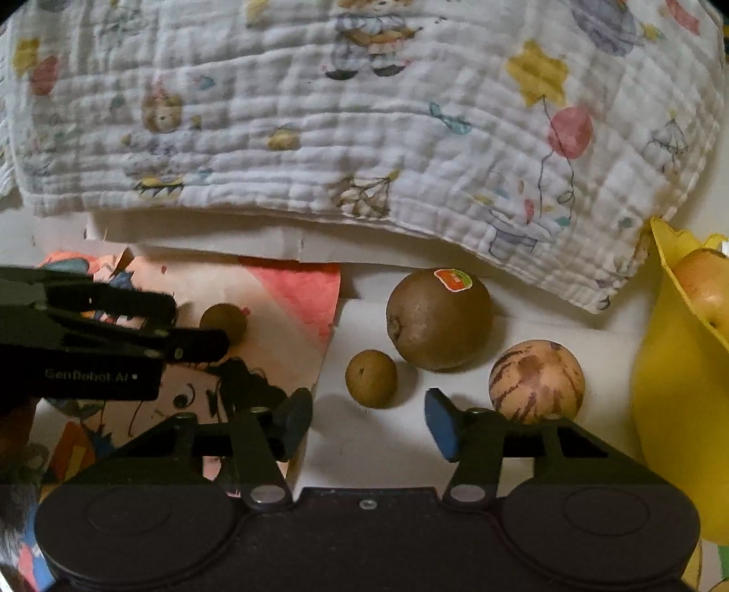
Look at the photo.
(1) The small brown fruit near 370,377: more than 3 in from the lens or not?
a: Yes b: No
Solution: a: Yes
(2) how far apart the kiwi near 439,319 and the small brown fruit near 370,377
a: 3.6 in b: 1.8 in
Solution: b: 1.8 in
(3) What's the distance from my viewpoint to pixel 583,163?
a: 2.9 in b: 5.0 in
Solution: b: 5.0 in
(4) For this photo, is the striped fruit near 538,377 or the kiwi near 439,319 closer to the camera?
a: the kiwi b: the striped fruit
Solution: b: the striped fruit
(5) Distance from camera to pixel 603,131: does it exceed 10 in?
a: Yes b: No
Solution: b: No
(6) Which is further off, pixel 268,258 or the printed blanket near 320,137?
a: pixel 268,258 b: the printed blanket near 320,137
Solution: a: pixel 268,258
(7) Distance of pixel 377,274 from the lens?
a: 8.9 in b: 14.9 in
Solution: a: 8.9 in
